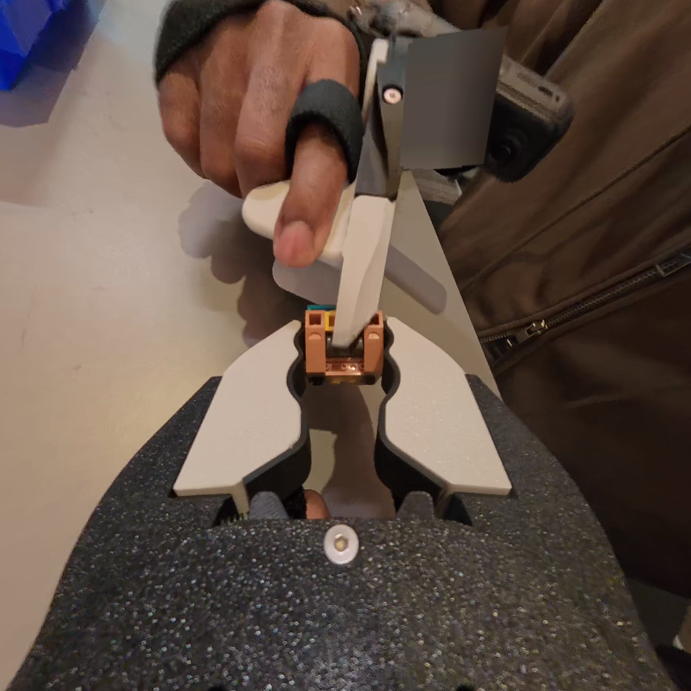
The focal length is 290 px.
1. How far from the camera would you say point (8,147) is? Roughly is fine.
17 cm.
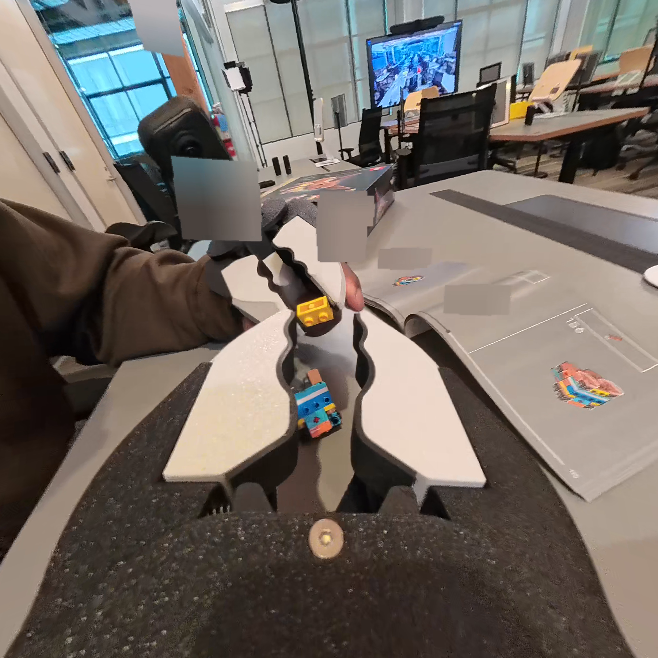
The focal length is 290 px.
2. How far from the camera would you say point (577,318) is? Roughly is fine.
23 cm.
